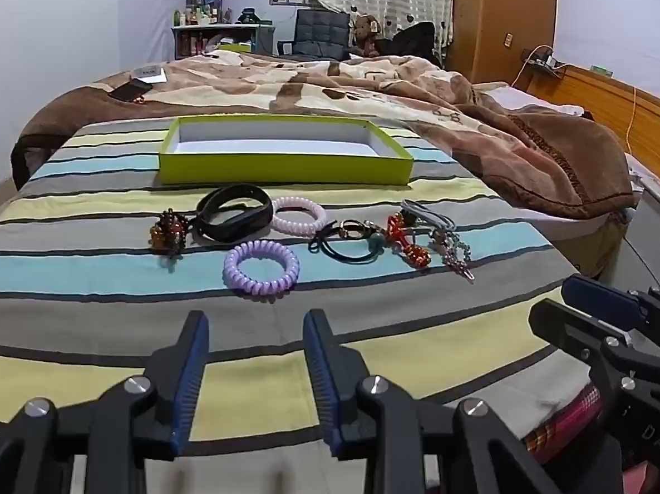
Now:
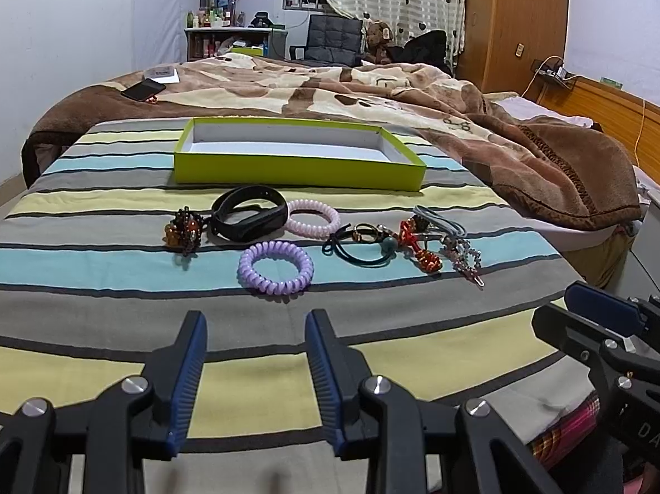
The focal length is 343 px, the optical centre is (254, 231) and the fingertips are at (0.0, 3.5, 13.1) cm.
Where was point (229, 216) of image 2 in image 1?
[214, 216]
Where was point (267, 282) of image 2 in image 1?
[252, 282]
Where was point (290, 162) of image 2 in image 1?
[277, 159]
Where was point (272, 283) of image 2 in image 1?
[258, 283]
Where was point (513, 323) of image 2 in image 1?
[505, 316]
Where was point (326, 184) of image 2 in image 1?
[313, 181]
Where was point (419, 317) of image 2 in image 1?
[408, 313]
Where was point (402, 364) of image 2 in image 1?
[391, 361]
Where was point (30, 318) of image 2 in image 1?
[19, 325]
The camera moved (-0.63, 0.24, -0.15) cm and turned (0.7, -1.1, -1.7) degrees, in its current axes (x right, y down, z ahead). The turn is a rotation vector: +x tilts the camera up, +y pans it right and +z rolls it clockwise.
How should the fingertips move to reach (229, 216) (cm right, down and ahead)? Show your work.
In image 1: (214, 216)
Lens distortion: small
With the camera's turn undone = (214, 216) rotated by (-0.7, 1.1, 1.7) degrees = (221, 219)
Shift in x = 221 - 229 = -8 px, too small to triangulate
Estimated depth ≈ 29.8 cm
Right of the camera = (x - centre x) × depth / focal length = (229 - 254) × 29.8 / 343 = -2.2 cm
Down from the camera = (y - centre y) × depth / focal length = (216 - 231) × 29.8 / 343 = -1.3 cm
Offset = (right, down, depth) - fingertips = (-2.2, -1.3, 29.8) - (0.0, 3.5, 13.1) = (-2.2, -4.8, 16.7) cm
Would closing now pinch that exact spot? no
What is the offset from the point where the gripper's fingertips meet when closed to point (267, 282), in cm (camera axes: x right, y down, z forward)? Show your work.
In image 1: (252, 282)
Lens distortion: small
With the camera's turn undone = (252, 282) rotated by (-0.7, 1.1, 1.7) degrees = (257, 286)
Shift in x = 257 - 267 = -10 px
Pixels from centre = 257 - 254 = 3 px
Depth = (focal length × move right - pixels from centre × move ahead) / shift = (343 × (-0.63) - 3 × (-0.15)) / (-10) = (-216.09 - (-0.45)) / (-10) = -215.64 / (-10) = 21.6 cm
Right of the camera = (x - centre x) × depth / focal length = (267 - 254) × 21.6 / 343 = 0.8 cm
Down from the camera = (y - centre y) × depth / focal length = (282 - 231) × 21.6 / 343 = 3.2 cm
Offset = (right, down, depth) - fingertips = (0.8, 3.2, 21.6) - (0.0, 3.5, 13.1) = (0.8, -0.3, 8.5) cm
Would closing now pinch that exact spot? no
